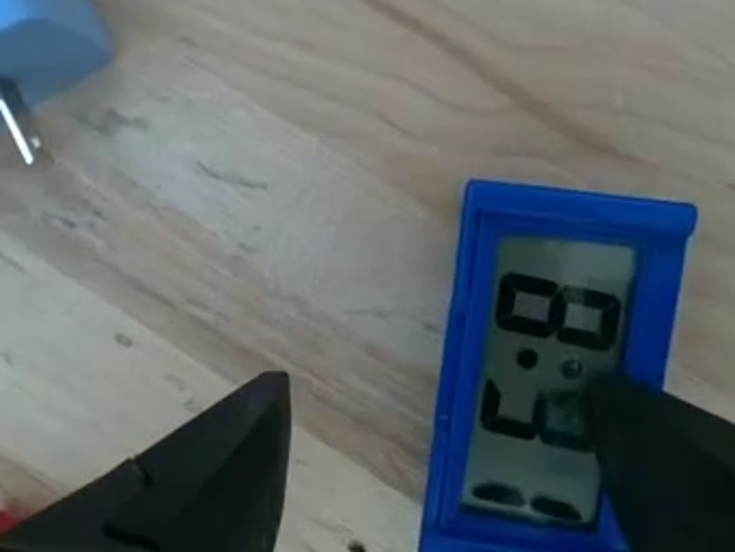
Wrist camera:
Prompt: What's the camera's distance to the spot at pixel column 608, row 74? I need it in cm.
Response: ~11.7 centimetres

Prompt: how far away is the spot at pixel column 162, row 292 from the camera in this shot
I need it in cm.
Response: ~13.0 centimetres

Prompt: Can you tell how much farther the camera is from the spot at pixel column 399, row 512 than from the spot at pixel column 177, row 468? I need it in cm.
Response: ~5.6 centimetres

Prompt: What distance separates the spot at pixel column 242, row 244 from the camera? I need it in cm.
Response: ~12.7 centimetres

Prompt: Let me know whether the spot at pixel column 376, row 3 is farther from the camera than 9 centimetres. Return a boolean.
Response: True

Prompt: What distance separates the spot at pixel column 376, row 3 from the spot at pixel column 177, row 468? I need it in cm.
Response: ~8.5 centimetres

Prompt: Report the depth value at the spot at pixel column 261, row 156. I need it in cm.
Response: ~12.5 centimetres

